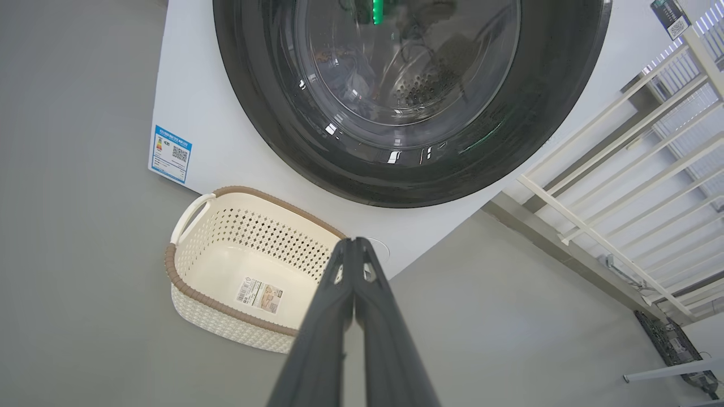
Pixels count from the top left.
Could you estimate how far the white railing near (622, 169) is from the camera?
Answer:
50.0 inches
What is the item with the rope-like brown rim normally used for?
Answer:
Holding or carrying laundry
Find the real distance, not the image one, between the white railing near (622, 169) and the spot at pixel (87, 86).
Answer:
78.4 inches
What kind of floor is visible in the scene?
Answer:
The floor is plain, smooth and grey.
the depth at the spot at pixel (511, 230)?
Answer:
53.4 inches
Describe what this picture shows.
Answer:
A dark gripper points toward a cream plastic basket on a grey floor, next to a white front-loading washing machine with a round dark door, with a white railing off to the side.
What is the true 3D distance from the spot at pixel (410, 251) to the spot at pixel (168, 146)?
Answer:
19.8 inches
